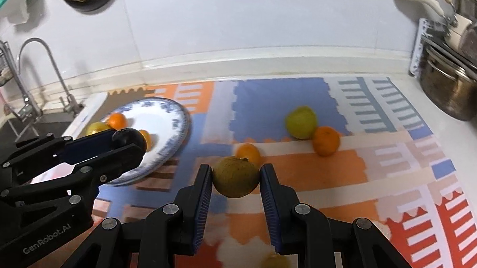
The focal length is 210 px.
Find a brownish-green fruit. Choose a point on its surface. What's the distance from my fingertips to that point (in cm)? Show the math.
Where the fingertips would meet: at (237, 171), depth ≈ 12.9 cm
Brownish-green fruit: at (236, 176), depth ≈ 11.0 cm
Ahead = object depth - fingertip depth = 11.0 - 12.9 = -1.9 cm
Right of the fingertips ≈ -0.1 cm
Down from the fingertips ≈ -0.2 cm
Straight-line distance = √(ahead² + right² + down²) = √((-1.9)² + (-0.1)² + (-0.2)²) = 1.9 cm
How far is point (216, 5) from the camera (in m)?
0.386
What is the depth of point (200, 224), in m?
0.079
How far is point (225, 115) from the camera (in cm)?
35.8
